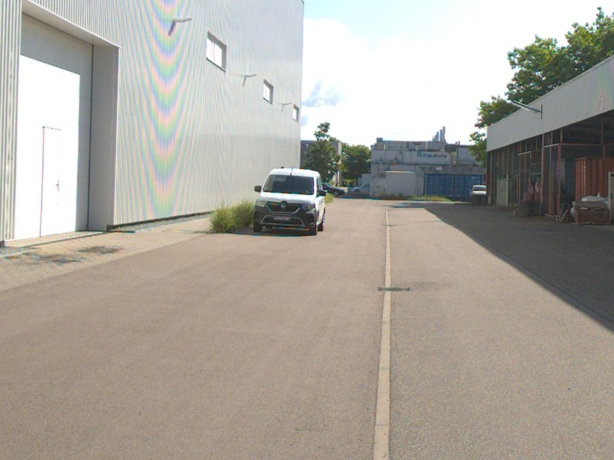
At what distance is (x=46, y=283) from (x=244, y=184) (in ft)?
107

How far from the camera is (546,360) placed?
830cm

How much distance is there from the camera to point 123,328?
391 inches

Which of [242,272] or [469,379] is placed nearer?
[469,379]

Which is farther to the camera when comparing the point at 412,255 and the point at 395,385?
the point at 412,255

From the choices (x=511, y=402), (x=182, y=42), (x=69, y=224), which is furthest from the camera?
(x=182, y=42)

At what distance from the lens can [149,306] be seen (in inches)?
453

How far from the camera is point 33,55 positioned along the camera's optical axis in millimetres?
20450

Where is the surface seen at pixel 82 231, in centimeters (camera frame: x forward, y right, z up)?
(2408, -545, -3)

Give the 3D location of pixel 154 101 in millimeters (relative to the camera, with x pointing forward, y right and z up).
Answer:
(27885, -4362, 3522)

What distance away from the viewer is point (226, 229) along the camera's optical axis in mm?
26208

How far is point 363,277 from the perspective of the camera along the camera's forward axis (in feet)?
53.6

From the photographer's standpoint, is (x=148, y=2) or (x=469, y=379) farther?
(x=148, y=2)

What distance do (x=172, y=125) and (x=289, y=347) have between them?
72.2 feet

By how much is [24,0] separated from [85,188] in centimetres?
681

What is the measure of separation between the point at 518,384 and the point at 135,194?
19897 millimetres

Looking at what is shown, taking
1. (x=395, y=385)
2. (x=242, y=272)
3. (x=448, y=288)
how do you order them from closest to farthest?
(x=395, y=385) < (x=448, y=288) < (x=242, y=272)

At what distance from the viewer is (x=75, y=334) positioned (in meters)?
9.33

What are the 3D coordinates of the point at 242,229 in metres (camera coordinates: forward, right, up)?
(28.26, -1.86, 0.01)

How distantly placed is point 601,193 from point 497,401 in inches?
1358

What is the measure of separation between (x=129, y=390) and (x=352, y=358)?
7.45 feet

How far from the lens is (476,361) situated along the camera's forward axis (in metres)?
8.33

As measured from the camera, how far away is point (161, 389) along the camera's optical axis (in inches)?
280
